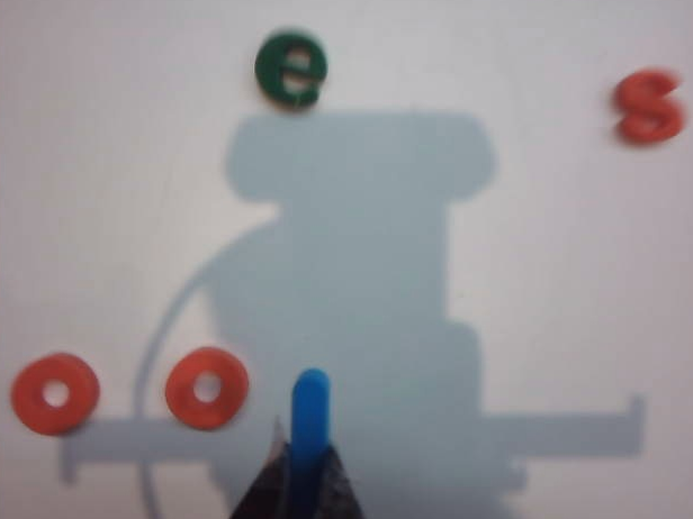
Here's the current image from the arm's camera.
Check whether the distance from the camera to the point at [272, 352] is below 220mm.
Yes
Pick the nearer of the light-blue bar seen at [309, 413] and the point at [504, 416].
The light-blue bar seen at [309, 413]
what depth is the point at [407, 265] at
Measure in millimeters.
About 166mm
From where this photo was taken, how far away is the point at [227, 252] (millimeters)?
About 165mm
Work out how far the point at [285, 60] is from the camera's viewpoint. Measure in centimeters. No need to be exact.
About 16cm
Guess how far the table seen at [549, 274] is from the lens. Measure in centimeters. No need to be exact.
About 17cm
